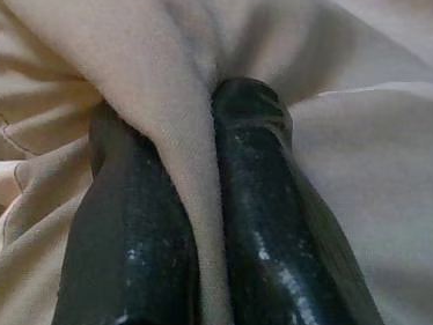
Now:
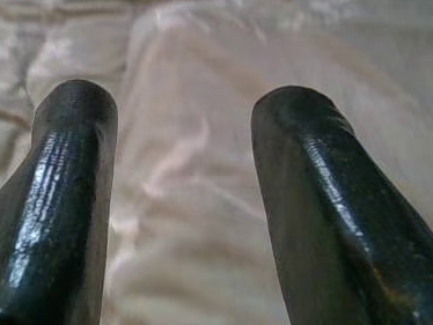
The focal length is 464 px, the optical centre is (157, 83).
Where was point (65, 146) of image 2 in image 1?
on the gripper
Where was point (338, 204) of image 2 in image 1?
on the gripper
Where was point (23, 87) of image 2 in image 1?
out of view
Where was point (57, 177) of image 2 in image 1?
on the gripper
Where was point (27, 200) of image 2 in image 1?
on the gripper
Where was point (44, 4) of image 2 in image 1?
out of view
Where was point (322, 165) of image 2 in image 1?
on the gripper
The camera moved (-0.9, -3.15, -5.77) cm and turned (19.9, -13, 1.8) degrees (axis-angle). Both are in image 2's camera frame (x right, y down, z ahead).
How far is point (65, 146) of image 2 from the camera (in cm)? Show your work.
Match in image 1: it moves with the camera, so can't triangulate
Estimated depth ≈ 7.2 cm
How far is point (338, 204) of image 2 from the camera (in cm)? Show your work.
Match in image 1: it moves with the camera, so can't triangulate
Estimated depth ≈ 6.5 cm
